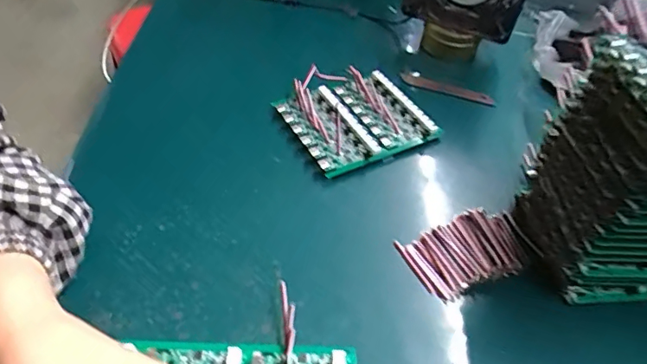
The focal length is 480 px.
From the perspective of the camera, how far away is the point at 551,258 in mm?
348

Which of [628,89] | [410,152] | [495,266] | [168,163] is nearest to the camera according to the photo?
[628,89]

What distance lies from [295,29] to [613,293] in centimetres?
46.7

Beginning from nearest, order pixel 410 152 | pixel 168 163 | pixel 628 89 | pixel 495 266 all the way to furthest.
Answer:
pixel 628 89 < pixel 495 266 < pixel 410 152 < pixel 168 163

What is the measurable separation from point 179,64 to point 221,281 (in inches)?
18.21

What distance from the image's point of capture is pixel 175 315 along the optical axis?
0.310 m

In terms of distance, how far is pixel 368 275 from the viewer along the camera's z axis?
34.2 centimetres

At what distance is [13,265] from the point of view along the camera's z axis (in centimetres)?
24.6

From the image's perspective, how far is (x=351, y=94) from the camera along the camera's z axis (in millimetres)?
468

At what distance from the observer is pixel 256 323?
1.030ft

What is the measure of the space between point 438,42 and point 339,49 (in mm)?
127

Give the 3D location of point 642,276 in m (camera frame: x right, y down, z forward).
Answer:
(0.206, 0.061, 0.311)

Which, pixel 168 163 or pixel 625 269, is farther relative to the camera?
pixel 168 163

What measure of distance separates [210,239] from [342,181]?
118 millimetres

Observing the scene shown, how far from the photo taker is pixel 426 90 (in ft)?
1.617

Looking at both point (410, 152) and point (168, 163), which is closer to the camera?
point (410, 152)

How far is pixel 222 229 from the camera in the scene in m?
0.364

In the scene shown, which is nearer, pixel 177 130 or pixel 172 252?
pixel 172 252

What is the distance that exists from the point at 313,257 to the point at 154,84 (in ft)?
1.558

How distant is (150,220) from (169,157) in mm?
379

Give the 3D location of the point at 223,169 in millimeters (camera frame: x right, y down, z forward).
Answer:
(-147, -18, 706)

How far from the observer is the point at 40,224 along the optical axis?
28.9cm

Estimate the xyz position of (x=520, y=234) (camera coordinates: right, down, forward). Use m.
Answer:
(0.152, 0.040, 0.371)
